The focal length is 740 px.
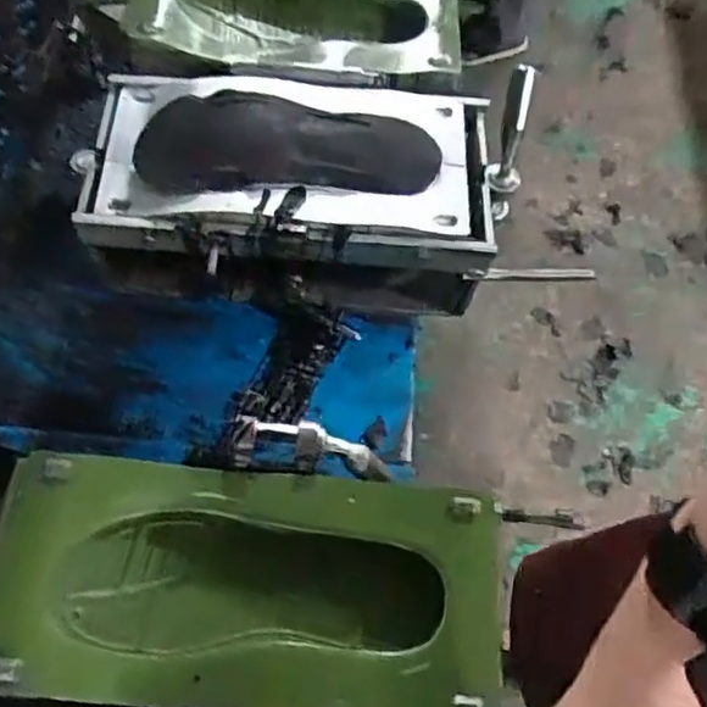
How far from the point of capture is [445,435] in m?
1.60

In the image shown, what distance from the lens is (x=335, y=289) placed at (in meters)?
0.83

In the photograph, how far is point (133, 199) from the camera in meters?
0.70

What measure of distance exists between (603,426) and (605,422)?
1.1cm

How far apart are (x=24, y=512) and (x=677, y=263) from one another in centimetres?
174.7

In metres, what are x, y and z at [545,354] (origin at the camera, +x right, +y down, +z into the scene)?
(0.438, 0.001, 1.707)

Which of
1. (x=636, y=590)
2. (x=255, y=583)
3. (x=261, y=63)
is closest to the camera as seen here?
(x=636, y=590)

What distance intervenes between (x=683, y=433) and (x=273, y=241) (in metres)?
1.26

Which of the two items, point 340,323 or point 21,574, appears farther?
point 340,323

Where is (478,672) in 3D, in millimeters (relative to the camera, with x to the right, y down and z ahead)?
(86, 219, 518)

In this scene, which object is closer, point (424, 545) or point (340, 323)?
point (424, 545)

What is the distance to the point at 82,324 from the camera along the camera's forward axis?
2.676 ft

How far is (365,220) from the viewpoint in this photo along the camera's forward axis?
68.9cm

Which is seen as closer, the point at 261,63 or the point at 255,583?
the point at 255,583

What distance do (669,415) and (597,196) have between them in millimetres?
611

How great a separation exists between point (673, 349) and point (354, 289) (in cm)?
119.0

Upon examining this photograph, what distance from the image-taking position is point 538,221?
1.83 m

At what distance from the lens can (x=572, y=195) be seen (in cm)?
188.2

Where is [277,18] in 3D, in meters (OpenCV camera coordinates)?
(-0.093, -0.410, 0.891)

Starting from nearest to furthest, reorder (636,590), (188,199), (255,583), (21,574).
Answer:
(636,590), (21,574), (255,583), (188,199)

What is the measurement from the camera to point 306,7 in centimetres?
89.5

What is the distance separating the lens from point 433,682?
51.7cm

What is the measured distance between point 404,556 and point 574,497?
1130mm
